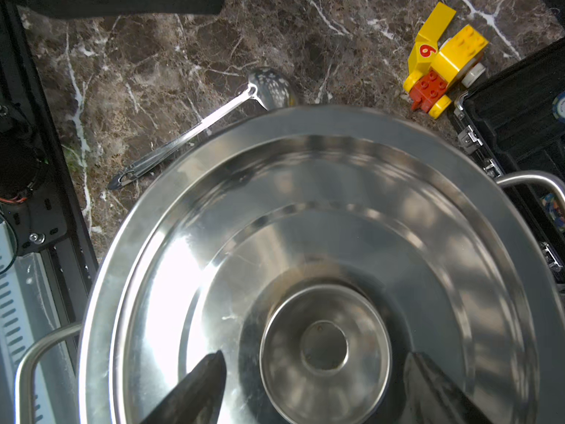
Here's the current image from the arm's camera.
lateral correction for the spoon near (269, 90): Left by 55 mm.
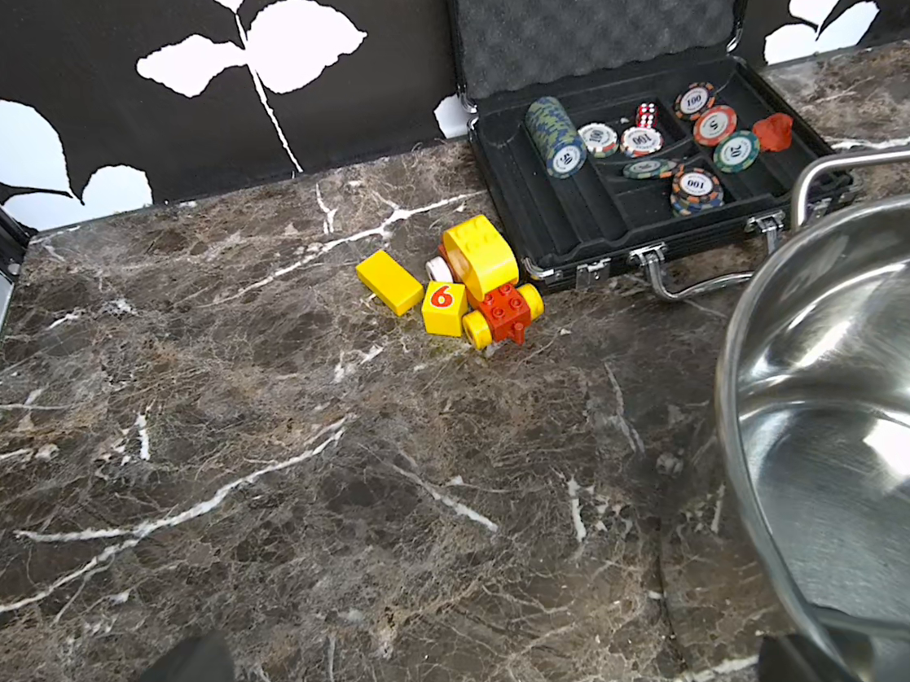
lateral correction for the yellow block near (383, 275): Left by 91 mm.
